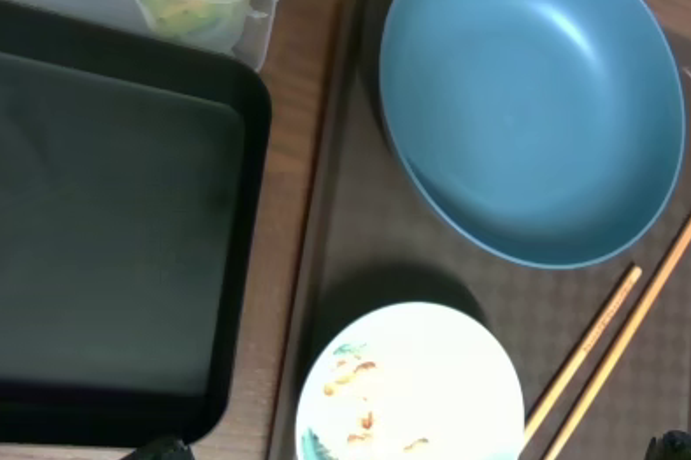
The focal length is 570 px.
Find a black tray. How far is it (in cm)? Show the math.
Position in the image: (58, 137)
Edges: (46, 443), (61, 18)
Size in pixels = sqrt((61 - 46)^2 + (443 - 18)^2) = 425 px
Real size: about 19.2 cm
Distance = focal length * real size / size in pixels = 570 * 19.2 / 425 = 25.8 cm
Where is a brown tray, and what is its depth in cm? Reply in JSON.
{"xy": [386, 255], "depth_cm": 33.4}
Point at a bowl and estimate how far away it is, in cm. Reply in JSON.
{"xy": [535, 106], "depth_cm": 37.5}
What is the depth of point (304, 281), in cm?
30.7
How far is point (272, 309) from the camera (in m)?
0.311
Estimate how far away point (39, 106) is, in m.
0.278
